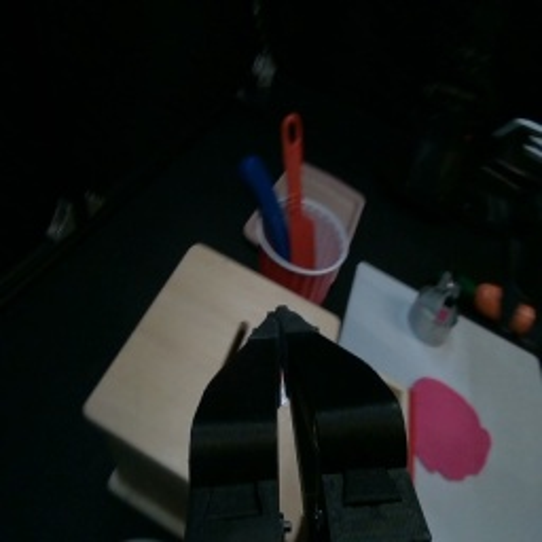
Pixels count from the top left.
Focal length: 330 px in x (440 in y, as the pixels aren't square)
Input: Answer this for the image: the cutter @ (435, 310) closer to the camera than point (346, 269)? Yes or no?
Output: yes
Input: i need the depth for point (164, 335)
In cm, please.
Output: about 26.0 centimeters
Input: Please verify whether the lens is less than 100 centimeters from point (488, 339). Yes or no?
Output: yes
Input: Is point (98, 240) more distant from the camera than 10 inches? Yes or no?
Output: yes
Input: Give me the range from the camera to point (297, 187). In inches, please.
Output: about 15.1 inches
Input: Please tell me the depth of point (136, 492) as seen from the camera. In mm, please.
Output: about 286 millimeters
